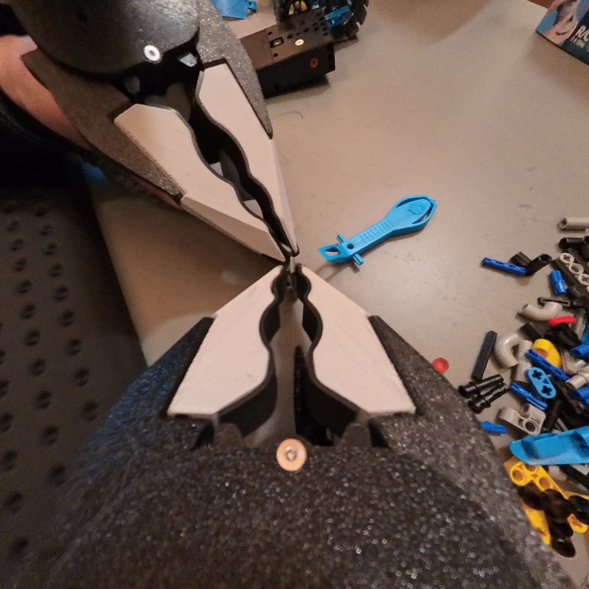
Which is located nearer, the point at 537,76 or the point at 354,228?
the point at 354,228

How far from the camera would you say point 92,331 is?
0.162 meters

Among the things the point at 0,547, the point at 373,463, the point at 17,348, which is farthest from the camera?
the point at 17,348

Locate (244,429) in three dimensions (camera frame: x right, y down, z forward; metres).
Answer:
(-0.014, 0.038, 0.072)

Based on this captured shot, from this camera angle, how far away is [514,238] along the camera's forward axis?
0.175 meters

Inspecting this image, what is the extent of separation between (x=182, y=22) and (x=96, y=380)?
190 mm

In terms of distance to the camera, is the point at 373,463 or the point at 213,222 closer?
the point at 373,463

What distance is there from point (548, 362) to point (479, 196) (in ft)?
0.407

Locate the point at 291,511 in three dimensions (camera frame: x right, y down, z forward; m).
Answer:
(-0.001, 0.038, 0.044)

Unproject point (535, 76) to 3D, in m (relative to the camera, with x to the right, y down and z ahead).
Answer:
(0.221, -0.200, 0.230)

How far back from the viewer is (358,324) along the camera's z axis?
0.299 ft

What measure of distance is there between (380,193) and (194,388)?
0.196 metres

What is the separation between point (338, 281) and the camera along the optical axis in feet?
0.583

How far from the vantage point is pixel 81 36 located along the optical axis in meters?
0.102

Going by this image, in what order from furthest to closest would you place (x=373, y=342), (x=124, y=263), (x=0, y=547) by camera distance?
(x=124, y=263) → (x=0, y=547) → (x=373, y=342)

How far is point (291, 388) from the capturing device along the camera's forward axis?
6.10 inches

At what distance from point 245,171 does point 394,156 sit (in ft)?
0.478

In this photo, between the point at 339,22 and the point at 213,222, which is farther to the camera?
the point at 339,22

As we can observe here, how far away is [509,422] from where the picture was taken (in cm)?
13.1

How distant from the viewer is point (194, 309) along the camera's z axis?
18.1 cm

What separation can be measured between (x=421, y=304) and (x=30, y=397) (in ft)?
0.805

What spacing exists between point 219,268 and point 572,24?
0.384 meters

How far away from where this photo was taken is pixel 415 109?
0.232 metres
